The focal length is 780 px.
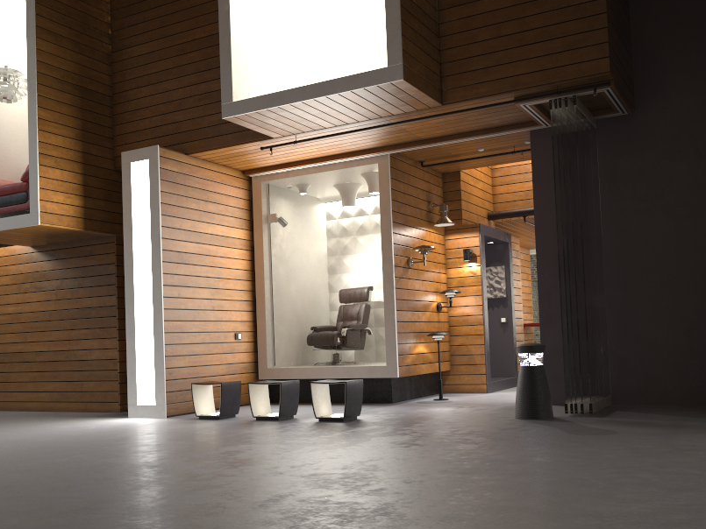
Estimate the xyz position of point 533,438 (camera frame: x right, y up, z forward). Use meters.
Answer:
(1.35, -1.30, 5.73)

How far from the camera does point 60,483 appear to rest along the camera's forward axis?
14.8ft

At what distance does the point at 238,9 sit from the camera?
26.4 ft

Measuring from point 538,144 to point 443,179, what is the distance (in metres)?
2.36

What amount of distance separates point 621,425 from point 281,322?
5202 millimetres

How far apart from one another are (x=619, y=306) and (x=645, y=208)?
106 cm

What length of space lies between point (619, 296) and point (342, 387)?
3530mm

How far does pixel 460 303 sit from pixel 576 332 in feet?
11.1

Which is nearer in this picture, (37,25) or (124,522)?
(124,522)

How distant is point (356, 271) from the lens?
37.5 feet

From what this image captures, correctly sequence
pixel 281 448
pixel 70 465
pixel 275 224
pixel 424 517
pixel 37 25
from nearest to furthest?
pixel 424 517, pixel 70 465, pixel 281 448, pixel 37 25, pixel 275 224

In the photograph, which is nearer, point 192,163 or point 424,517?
point 424,517

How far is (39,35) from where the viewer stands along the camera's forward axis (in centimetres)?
902

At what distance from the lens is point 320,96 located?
7.34 metres

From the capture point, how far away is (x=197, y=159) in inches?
373

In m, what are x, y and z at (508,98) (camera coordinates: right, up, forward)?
(1.50, 1.60, 7.62)

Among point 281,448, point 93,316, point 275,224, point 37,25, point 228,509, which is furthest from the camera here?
point 275,224

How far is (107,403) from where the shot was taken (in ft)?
31.7

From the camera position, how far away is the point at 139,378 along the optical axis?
878cm

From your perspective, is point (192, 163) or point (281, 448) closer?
point (281, 448)

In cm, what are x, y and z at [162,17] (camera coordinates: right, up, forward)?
(-232, 301, 960)

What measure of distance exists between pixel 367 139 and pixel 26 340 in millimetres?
5398

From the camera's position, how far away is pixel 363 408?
8.82 metres
